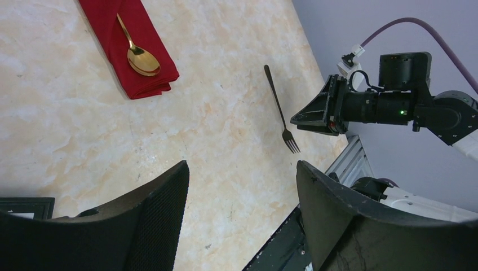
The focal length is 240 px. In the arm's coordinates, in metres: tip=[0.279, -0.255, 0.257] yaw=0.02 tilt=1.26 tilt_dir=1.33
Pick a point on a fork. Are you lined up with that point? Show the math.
Fork: at (287, 138)
Going straight down, the gripper lands at: (131, 190)
Offset right in the image ≈ 0.323 m
Offset up in the image ≈ 0.134 m
Image right, in the arm's axes = (cos(yaw), sin(yaw)) = (cos(0.02), sin(0.02)) = (1.000, 0.020)
Image up, in the arm's axes = (-sin(yaw), cos(yaw)) = (-0.020, 1.000)
Move = offset right · image right + offset up · image up = 0.323 · (1.000, 0.020) + 0.134 · (-0.020, 1.000) = (0.320, 0.140) m
Goal = tip + move = (0.279, -0.255) + (0.320, 0.140) = (0.599, -0.115) m
Distance to move = √(0.320² + 0.140²) = 0.349 m
Lined up (within 0.02 m)? 0.349 ≥ 0.02, so no
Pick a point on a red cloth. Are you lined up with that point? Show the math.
Red cloth: at (141, 87)
Going straight down, the gripper lands at: (131, 190)
Offset right in the image ≈ -0.011 m (measured parallel to the ground, though from here the point appears right of the landing spot)
Offset up in the image ≈ 0.141 m
Image right, in the arm's axes = (cos(yaw), sin(yaw)) = (cos(0.02), sin(0.02)) = (1.000, 0.020)
Image up, in the arm's axes = (-sin(yaw), cos(yaw)) = (-0.020, 1.000)
Move = offset right · image right + offset up · image up = -0.011 · (1.000, 0.020) + 0.141 · (-0.020, 1.000) = (-0.014, 0.141) m
Goal = tip + move = (0.279, -0.255) + (-0.014, 0.141) = (0.265, -0.114) m
Distance to move = √((-0.014)² + 0.141²) = 0.142 m
Lined up (within 0.02 m)? 0.142 ≥ 0.02, so no
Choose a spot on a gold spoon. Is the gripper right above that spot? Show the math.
Gold spoon: at (143, 61)
Going straight down, the gripper lands at: (131, 190)
Offset right in the image ≈ -0.015 m (measured parallel to the ground, though from here the point appears right of the landing spot)
Offset up in the image ≈ 0.175 m
Image right, in the arm's axes = (cos(yaw), sin(yaw)) = (cos(0.02), sin(0.02)) = (1.000, 0.020)
Image up, in the arm's axes = (-sin(yaw), cos(yaw)) = (-0.020, 1.000)
Move = offset right · image right + offset up · image up = -0.015 · (1.000, 0.020) + 0.175 · (-0.020, 1.000) = (-0.018, 0.175) m
Goal = tip + move = (0.279, -0.255) + (-0.018, 0.175) = (0.261, -0.080) m
Distance to move = √((-0.018)² + 0.175²) = 0.176 m
Lined up (within 0.02 m)? 0.176 ≥ 0.02, so no
